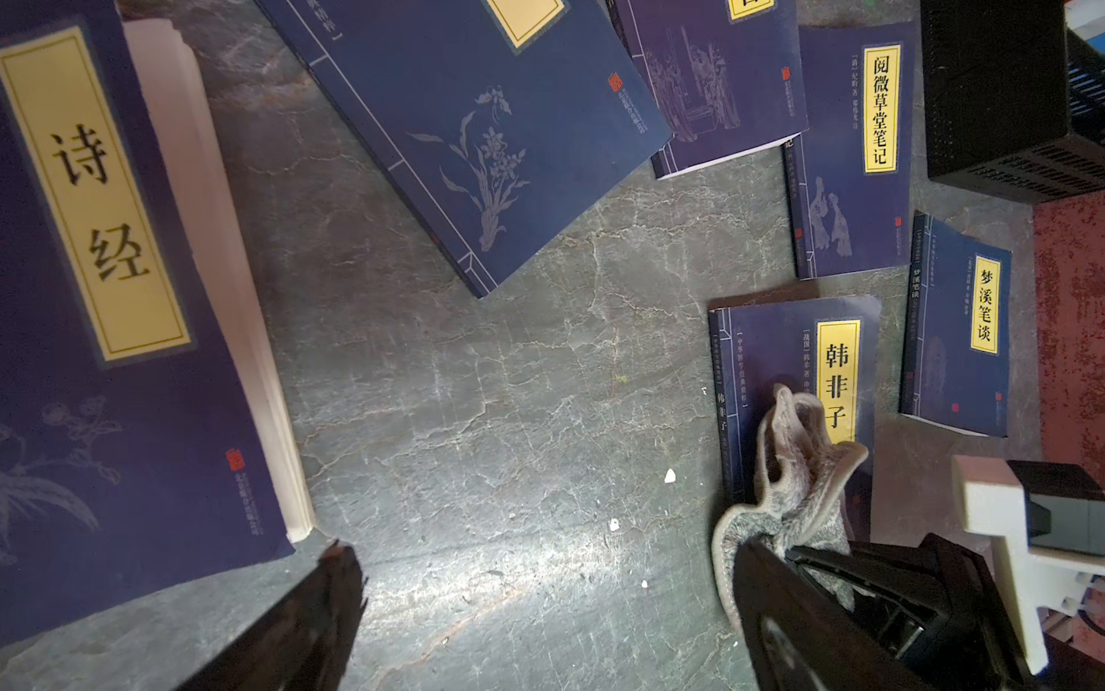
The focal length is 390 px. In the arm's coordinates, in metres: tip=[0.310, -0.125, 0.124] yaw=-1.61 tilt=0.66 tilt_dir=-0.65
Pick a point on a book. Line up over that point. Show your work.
Book: at (492, 99)
Where the gripper would land: (457, 461)
Gap right in the picture ≈ 0.011 m
Gap up in the picture ≈ 0.170 m
Picture right, in the arm's axes = (cos(yaw), sin(yaw)) = (cos(-1.61), sin(-1.61)) = (-0.039, -0.999)
Picture up, in the arm's axes = (-sin(yaw), cos(yaw)) = (0.999, -0.039)
Move = gap right · picture right + gap up · picture up = 0.011 · (-0.039, -0.999) + 0.170 · (0.999, -0.039) = (0.169, -0.018) m
Target = tip + move = (0.310, -0.125) + (0.169, -0.018) = (0.479, -0.143) m
Distance to move = √(0.169² + (-0.018)²) = 0.170 m
Lined up before the move (within 0.02 m)? 0.170 ≥ 0.02, so no
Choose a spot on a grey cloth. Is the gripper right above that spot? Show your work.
Grey cloth: at (807, 466)
Where the gripper would land: (457, 461)
Gap right in the picture ≈ 0.213 m
Gap up in the picture ≈ -0.015 m
Picture right, in the arm's axes = (cos(yaw), sin(yaw)) = (cos(-1.61), sin(-1.61)) = (-0.039, -0.999)
Picture up, in the arm's axes = (-sin(yaw), cos(yaw)) = (0.999, -0.039)
Move = gap right · picture right + gap up · picture up = 0.213 · (-0.039, -0.999) + (-0.015) · (0.999, -0.039) = (-0.023, -0.212) m
Target = tip + move = (0.310, -0.125) + (-0.023, -0.212) = (0.287, -0.337) m
Distance to move = √((-0.023)² + (-0.212)²) = 0.213 m
Lined up (within 0.02 m)? 0.213 ≥ 0.02, so no
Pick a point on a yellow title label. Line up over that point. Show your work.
Yellow title label: at (880, 59)
Where the gripper would land: (457, 461)
Gap right in the picture ≈ 0.337 m
Gap up in the picture ≈ 0.282 m
Picture right, in the arm's axes = (cos(yaw), sin(yaw)) = (cos(-1.61), sin(-1.61)) = (-0.039, -0.999)
Picture up, in the arm's axes = (-sin(yaw), cos(yaw)) = (0.999, -0.039)
Move = gap right · picture right + gap up · picture up = 0.337 · (-0.039, -0.999) + 0.282 · (0.999, -0.039) = (0.269, -0.348) m
Target = tip + move = (0.310, -0.125) + (0.269, -0.348) = (0.579, -0.473) m
Distance to move = √(0.269² + (-0.348)²) = 0.440 m
Lined up before the move (within 0.02 m)? 0.440 ≥ 0.02, so no
